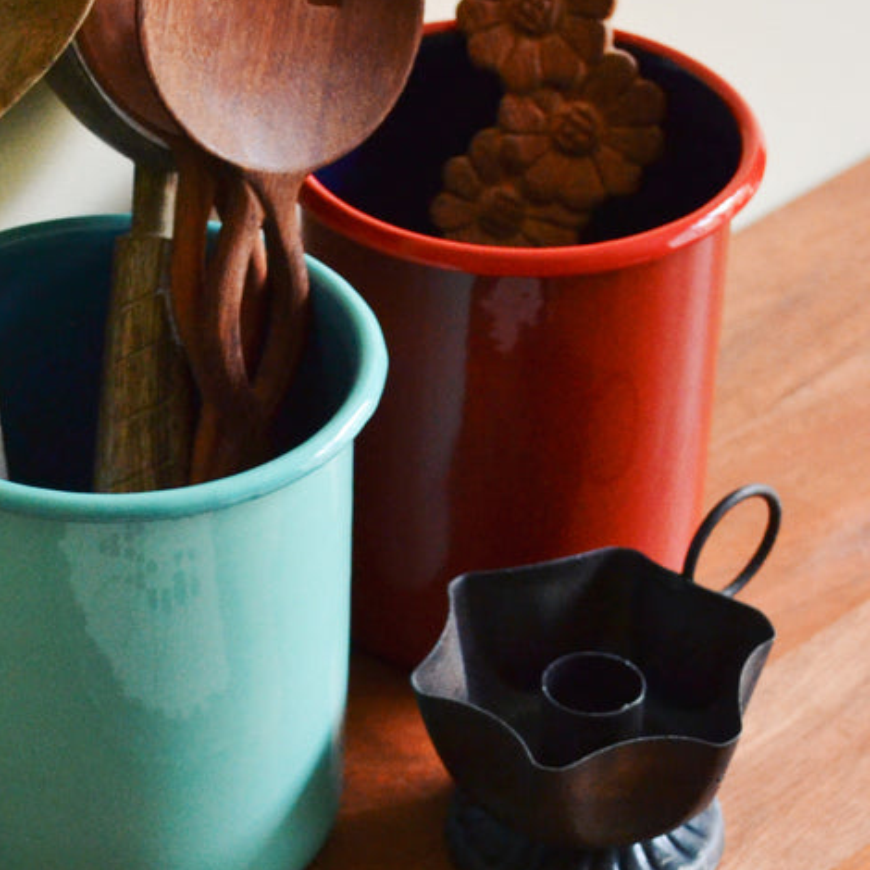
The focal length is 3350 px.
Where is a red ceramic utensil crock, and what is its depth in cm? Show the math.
Position in the image: (528, 347)
Endpoints: (410, 667), (632, 36)
Size in pixels = sqrt((632 - 410)**2 + (667 - 36)**2) = 669 px
True size ~ 16.9 cm
Distance from the camera = focal length * true size / size in pixels = 3350 * 16.9 / 669 = 84.6 cm
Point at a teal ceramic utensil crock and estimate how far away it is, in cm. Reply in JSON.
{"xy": [123, 617], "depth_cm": 75.7}
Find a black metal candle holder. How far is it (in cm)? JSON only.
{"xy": [595, 724], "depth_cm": 80.7}
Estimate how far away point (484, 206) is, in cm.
85.7
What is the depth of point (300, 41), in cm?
76.8
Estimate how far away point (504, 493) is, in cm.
85.3
